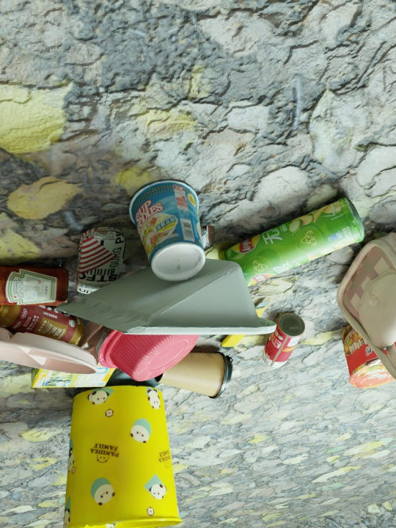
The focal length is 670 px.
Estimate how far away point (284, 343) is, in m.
1.286
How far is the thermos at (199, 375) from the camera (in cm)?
130.6
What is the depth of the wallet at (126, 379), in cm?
135.6
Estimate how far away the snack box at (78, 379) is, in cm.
124.4
